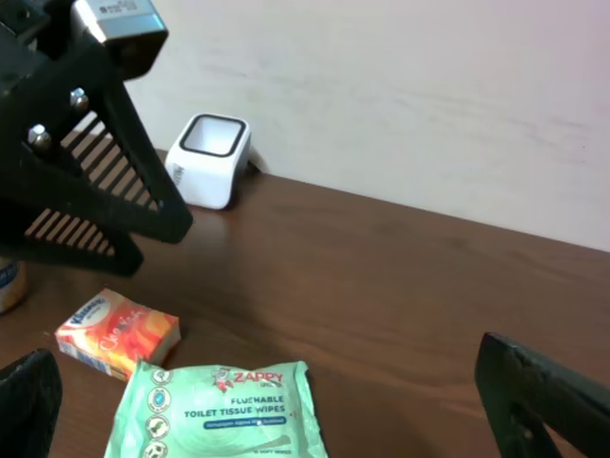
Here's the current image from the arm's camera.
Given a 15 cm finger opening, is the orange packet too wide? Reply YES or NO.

NO

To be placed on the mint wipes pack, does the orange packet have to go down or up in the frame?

down

